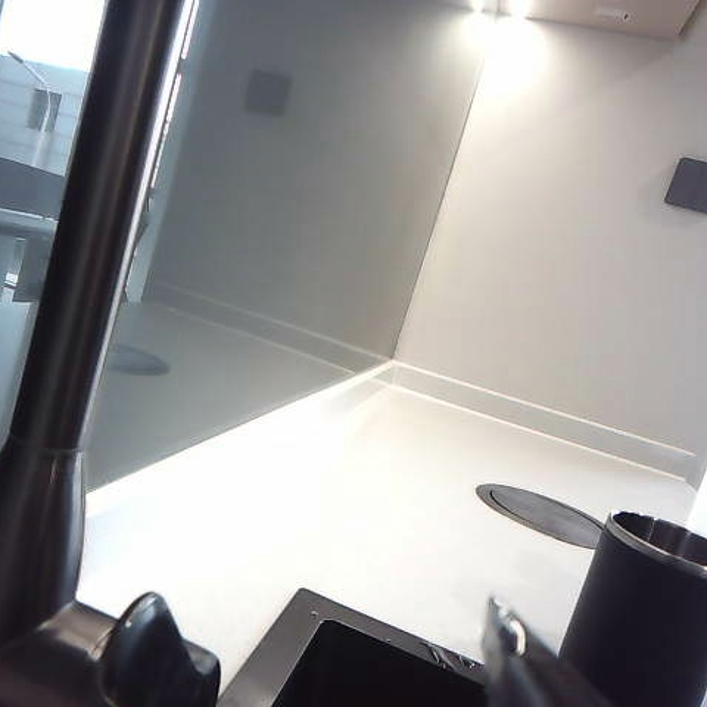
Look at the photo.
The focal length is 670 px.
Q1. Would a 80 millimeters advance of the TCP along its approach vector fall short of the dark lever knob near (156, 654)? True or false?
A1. False

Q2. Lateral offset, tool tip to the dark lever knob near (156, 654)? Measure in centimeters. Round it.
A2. Left 2 centimeters

